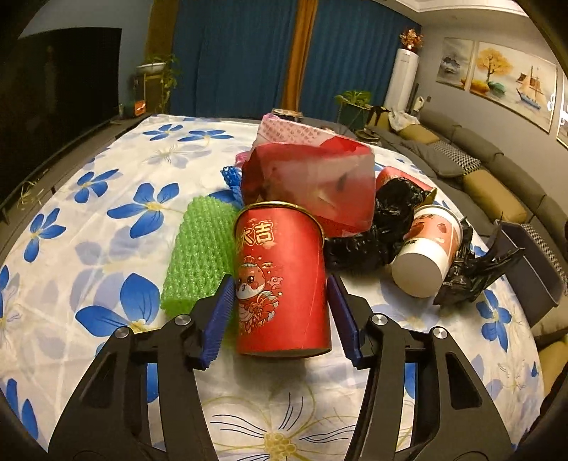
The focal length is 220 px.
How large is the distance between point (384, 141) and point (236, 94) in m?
2.085

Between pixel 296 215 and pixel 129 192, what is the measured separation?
22.7 centimetres

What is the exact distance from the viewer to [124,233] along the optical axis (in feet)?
0.571

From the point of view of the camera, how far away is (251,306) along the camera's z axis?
101mm

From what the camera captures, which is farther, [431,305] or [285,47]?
[285,47]

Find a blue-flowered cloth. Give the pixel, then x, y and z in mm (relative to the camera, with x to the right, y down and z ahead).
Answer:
(106, 220), at (-195, -6, 182)

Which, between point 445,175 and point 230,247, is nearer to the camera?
point 230,247

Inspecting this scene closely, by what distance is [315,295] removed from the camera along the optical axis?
0.106m

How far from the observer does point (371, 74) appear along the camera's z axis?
2.418 metres

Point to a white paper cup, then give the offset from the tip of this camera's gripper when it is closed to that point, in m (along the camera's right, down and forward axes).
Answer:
(426,255), offset (0.117, -0.011, 0.016)

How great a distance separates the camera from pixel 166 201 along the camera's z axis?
8.74 inches

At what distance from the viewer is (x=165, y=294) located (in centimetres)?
11.3

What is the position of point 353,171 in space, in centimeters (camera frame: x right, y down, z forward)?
(4.5, -3.4, 12.7)

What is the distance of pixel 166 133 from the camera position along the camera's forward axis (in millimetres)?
391

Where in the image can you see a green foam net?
(199, 262)

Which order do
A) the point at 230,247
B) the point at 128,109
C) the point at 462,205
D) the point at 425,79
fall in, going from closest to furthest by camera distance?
the point at 230,247
the point at 462,205
the point at 128,109
the point at 425,79

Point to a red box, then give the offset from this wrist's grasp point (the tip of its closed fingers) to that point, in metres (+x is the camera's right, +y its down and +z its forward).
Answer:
(312, 184), offset (0.019, -0.060, 0.002)

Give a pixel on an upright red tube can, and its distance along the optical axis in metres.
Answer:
(280,279), 0.105 metres

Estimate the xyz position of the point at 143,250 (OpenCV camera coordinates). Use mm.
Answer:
(-125, 22, 166)

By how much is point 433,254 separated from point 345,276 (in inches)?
3.21

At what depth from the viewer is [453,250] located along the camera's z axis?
0.524ft

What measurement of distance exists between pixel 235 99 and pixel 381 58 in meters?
2.275

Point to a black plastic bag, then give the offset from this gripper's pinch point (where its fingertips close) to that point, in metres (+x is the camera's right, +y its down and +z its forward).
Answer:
(383, 227), offset (0.088, -0.034, 0.043)
